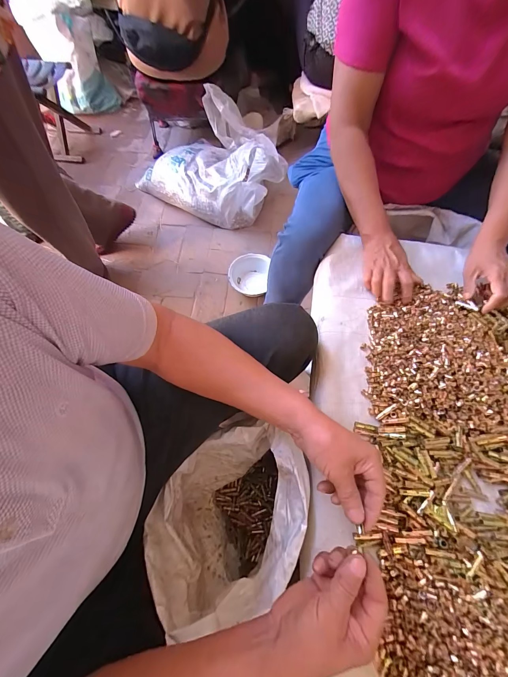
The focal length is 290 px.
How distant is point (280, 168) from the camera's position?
1.105 m

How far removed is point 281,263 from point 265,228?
59.0 cm

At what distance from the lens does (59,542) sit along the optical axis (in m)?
0.249

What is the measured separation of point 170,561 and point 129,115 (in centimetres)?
177.0

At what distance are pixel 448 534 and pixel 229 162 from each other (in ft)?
3.773

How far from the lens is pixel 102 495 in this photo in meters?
0.306

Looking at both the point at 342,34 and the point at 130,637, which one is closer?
the point at 130,637

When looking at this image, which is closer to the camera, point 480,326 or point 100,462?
point 100,462

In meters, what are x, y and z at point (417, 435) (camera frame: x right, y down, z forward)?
(0.255, 0.151, 0.446)

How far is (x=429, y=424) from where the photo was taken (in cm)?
45.0

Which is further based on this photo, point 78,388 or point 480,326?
point 480,326

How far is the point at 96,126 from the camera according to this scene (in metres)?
1.387

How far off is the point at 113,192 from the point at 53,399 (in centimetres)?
128.6

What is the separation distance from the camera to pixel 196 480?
0.598 metres

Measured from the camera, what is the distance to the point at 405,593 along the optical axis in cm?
37.4

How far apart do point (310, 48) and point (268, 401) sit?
1.369 meters

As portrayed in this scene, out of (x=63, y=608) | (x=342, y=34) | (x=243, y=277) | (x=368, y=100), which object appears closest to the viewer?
(x=63, y=608)

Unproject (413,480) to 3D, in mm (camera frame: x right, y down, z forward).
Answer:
(237, 211, 425)

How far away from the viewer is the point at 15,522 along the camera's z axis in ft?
0.669

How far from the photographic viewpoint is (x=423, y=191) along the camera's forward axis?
2.278 ft

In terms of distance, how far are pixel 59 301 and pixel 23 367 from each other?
6.0 cm

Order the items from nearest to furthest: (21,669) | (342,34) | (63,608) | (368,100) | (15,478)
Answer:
(15,478)
(21,669)
(63,608)
(368,100)
(342,34)

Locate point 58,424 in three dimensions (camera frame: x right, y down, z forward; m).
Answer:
(-0.170, 0.074, 0.248)
